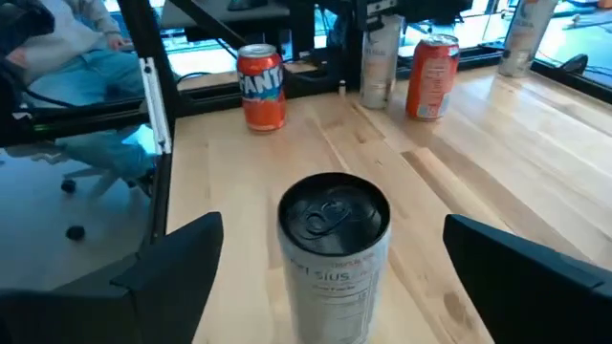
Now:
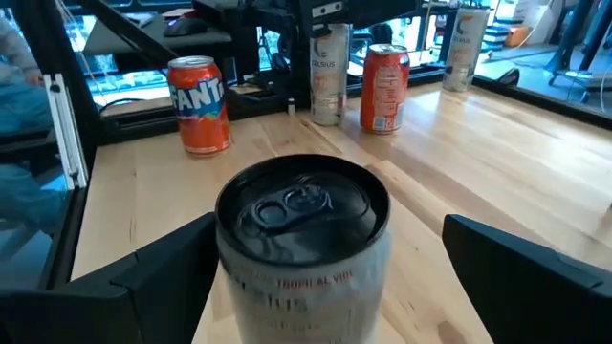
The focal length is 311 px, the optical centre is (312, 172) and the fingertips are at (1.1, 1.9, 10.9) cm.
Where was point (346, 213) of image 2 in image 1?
[361, 216]
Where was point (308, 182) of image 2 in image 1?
[337, 194]
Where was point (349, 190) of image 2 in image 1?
[363, 198]
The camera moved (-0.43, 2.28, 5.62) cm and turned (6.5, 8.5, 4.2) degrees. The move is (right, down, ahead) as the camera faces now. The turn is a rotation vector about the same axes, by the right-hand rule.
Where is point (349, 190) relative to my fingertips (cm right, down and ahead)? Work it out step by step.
Same point in image 1: (363, 198)
Lens distortion: small
Without the rotation = (363, 198) rotated by (-6.5, -8.5, -4.2) degrees = (320, 231)
Parallax in y = 231 - 190 = 41 px
Pixels from centre = 231 - 172 = 59 px
Depth = (focal length * move down - pixels from centre * move ahead) / parallax = (311 * 2.28 - 59 * 5.62) / 41 = (709.08 - 331.58) / 41 = 377.5 / 41 = 9.2 cm
Right of the camera = (x - centre x) * depth / focal length = (349 - 312) * 9.2 / 311 = 1.1 cm
Down from the camera = (y - centre y) * depth / focal length = (190 - 172) * 9.2 / 311 = 0.5 cm
Offset = (right, down, depth) - fingertips = (1.1, 0.5, 9.2) - (1.1, 1.9, 10.9) = (0.0, -1.4, -1.7) cm
Between the fingers? no
